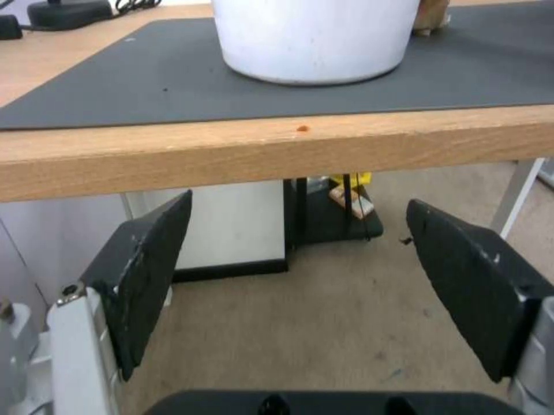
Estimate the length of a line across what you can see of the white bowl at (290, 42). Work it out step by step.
Real span: about 16.9 cm
Endpoints: (220, 42), (407, 42)
Span in pixels = 407 - 220 = 187 px
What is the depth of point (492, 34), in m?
0.349
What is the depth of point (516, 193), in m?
0.940
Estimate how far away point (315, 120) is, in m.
0.198
